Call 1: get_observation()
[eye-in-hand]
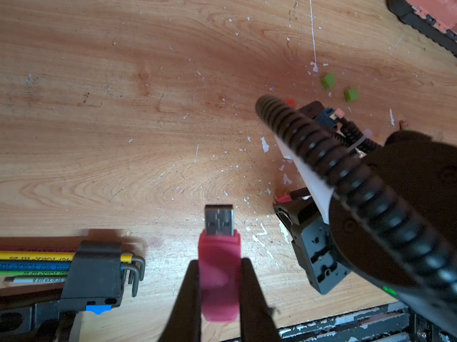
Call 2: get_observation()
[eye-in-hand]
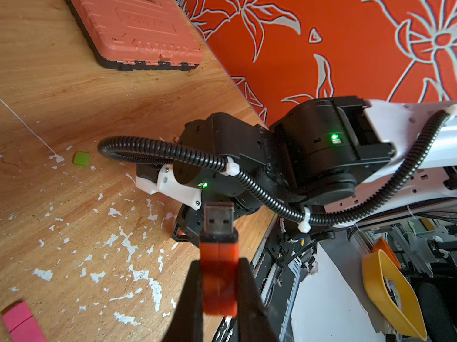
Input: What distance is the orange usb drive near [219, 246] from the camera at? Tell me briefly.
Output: Roughly 8.4 cm from the viewpoint.
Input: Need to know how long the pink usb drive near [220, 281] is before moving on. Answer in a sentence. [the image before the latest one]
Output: My estimate is 5.1 cm.
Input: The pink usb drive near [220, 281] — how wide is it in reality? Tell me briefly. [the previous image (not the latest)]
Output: Approximately 1.8 cm.
